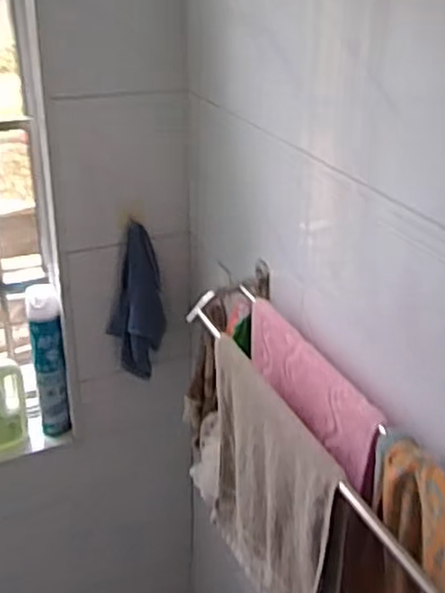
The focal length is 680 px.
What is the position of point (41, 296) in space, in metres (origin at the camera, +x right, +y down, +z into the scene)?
(-0.365, -0.007, 1.445)

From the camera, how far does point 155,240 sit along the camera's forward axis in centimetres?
143.1

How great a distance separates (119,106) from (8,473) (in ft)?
2.885

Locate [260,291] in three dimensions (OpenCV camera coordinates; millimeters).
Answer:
(66, -11, 1144)

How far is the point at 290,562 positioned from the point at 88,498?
2.883 ft

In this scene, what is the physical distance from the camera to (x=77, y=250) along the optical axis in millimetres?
1385

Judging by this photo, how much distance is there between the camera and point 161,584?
1.878 m

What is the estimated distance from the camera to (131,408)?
1651mm

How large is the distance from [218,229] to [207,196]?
7.9 centimetres

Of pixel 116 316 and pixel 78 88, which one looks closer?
pixel 78 88

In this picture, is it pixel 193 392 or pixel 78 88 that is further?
pixel 193 392

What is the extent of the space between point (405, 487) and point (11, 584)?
1.265 metres

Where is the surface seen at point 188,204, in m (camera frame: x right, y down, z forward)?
(-0.068, -0.195, 1.412)

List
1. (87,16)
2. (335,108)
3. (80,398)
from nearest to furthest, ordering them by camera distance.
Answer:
(335,108), (87,16), (80,398)

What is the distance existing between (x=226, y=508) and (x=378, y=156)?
2.145 feet

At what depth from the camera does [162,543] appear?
6.037 feet

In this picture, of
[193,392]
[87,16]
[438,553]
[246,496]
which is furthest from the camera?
[193,392]

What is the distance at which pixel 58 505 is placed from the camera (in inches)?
67.54

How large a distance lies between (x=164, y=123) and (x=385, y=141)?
648mm

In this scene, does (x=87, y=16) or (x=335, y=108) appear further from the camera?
(x=87, y=16)

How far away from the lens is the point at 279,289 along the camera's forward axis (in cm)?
111.8

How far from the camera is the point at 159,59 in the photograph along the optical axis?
1.282 metres

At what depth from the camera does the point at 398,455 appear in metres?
0.775
